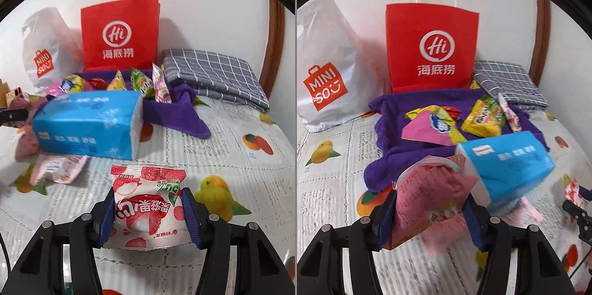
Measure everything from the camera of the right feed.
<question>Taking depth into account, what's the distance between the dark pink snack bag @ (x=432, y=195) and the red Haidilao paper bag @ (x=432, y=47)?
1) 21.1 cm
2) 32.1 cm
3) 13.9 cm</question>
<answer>2) 32.1 cm</answer>
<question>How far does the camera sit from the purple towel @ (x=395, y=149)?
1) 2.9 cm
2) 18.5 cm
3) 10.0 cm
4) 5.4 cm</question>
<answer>2) 18.5 cm</answer>
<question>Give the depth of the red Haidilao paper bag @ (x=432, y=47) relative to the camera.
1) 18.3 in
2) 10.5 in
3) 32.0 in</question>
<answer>2) 10.5 in</answer>
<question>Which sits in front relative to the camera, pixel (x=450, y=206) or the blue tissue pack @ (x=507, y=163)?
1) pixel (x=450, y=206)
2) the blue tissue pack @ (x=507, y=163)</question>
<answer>1) pixel (x=450, y=206)</answer>
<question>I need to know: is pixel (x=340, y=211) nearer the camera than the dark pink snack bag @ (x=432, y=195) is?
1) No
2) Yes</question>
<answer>1) No</answer>
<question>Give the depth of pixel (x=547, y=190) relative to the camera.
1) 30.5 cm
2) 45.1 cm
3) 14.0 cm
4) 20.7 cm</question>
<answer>4) 20.7 cm</answer>
